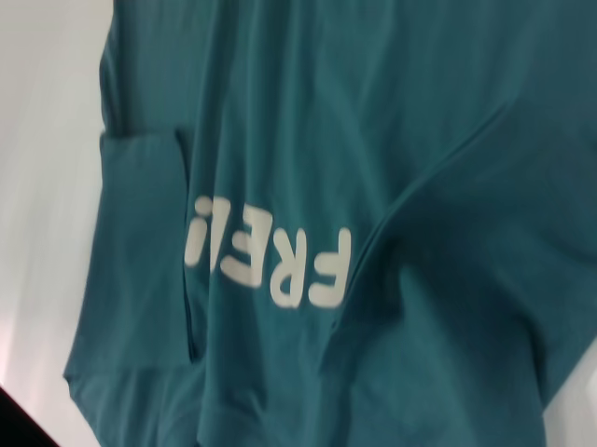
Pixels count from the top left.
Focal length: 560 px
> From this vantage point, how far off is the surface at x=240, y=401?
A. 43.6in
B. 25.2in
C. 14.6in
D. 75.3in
C. 14.6in
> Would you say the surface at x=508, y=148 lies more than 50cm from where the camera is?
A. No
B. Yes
A. No
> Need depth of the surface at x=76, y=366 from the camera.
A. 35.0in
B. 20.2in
B. 20.2in
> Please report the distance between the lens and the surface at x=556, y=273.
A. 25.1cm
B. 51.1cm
A. 25.1cm
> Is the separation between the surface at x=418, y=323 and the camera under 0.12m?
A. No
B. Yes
A. No
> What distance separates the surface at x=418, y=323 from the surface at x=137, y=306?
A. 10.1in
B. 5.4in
A. 10.1in
